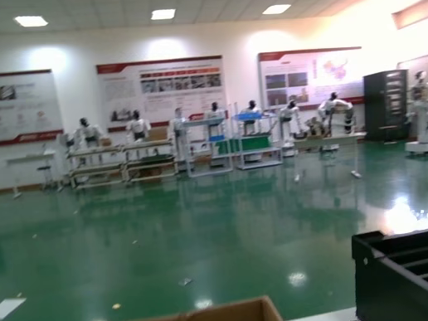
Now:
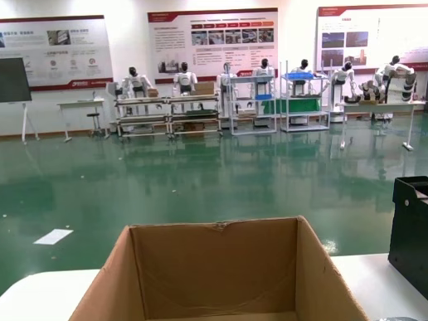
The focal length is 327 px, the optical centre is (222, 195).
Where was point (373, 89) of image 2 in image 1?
[318, 124]
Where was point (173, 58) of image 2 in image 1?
[125, 106]
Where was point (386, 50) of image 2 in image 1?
[325, 87]
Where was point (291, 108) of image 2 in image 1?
[244, 146]
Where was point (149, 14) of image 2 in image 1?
[98, 66]
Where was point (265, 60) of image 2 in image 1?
[214, 103]
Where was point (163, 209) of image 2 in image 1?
[125, 262]
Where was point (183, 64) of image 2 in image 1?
[135, 111]
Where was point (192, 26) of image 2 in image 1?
[141, 76]
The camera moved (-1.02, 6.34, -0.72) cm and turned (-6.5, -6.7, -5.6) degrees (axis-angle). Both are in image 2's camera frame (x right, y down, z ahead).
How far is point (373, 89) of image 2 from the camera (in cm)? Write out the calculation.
Match in image 1: (318, 124)
Lens distortion: small
Corrected for the turn = (318, 124) rotated by (6.5, 6.7, 5.6) degrees = (374, 92)
Disparity in y = 92 - 89 = 3 px, too small to triangulate
Depth by eye ≈ 438.7 cm
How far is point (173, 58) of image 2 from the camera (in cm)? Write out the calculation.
Match in image 1: (125, 106)
Lens distortion: small
Corrected for the turn = (125, 106) rotated by (6.5, 6.7, 5.6) degrees = (173, 60)
Disparity in y = 60 - 58 = 2 px, too small to triangulate
Depth by eye ≈ 664.7 cm
